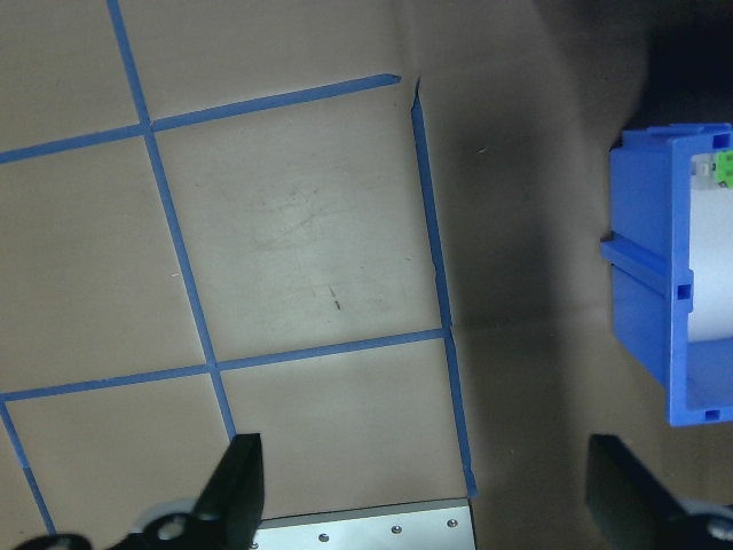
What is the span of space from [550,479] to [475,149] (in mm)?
350

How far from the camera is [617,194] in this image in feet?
1.493

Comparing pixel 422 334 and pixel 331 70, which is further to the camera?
pixel 422 334

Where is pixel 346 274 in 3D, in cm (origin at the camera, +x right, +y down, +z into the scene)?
(-2.4, -0.1, 50.7)

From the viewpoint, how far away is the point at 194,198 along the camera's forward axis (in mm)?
496

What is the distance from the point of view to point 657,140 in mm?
391

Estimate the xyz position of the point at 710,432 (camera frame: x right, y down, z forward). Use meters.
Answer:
(0.340, 0.158, 0.530)

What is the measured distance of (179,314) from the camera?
1.733 ft

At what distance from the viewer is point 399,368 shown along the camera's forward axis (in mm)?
531

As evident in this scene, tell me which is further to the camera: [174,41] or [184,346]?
[184,346]

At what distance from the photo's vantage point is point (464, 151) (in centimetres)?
47.0

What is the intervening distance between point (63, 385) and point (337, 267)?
0.321 m

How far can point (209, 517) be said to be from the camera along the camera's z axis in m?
0.103

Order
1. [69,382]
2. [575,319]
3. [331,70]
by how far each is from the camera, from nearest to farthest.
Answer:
[331,70], [575,319], [69,382]

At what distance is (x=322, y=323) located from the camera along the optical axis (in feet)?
1.714

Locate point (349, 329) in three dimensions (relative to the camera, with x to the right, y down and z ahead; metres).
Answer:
(-0.021, 0.053, 0.523)

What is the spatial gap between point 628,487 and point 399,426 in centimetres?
44.5

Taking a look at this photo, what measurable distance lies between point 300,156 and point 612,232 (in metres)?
0.291

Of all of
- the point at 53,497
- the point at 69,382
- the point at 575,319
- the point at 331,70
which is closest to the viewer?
the point at 331,70

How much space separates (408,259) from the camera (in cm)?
50.0

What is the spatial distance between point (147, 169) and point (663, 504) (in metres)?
0.489

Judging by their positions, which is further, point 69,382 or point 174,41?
point 69,382

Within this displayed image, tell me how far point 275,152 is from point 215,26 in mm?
115
